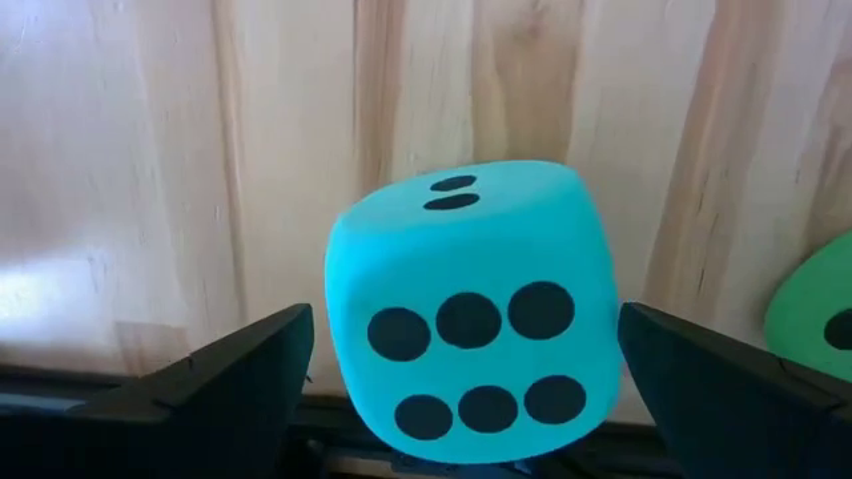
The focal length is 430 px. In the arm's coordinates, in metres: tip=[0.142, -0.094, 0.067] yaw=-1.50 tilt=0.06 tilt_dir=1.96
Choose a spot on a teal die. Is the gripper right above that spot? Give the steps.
Teal die: at (474, 319)
Where the gripper would land: (469, 318)
Gap right in the picture ≈ 0.001 m
Gap up in the picture ≈ 0.001 m
Picture right, in the arm's axes = (cos(yaw), sin(yaw)) = (cos(-1.50), sin(-1.50)) = (0.071, -0.997)
Picture up, in the arm's axes = (-sin(yaw), cos(yaw)) = (0.997, 0.071)
Move = gap right * picture right + gap up * picture up = 0.001 * (0.071, -0.997) + 0.001 * (0.997, 0.071) = (0.001, -0.001) m
New position = tip + move = (0.142, -0.094) + (0.001, -0.001) = (0.143, -0.095) m
Length of the move = sqrt(0.001^2 + (-0.001)^2) = 0.001 m
Lined up (within 0.02 m)? 0.001 < 0.02, so yes
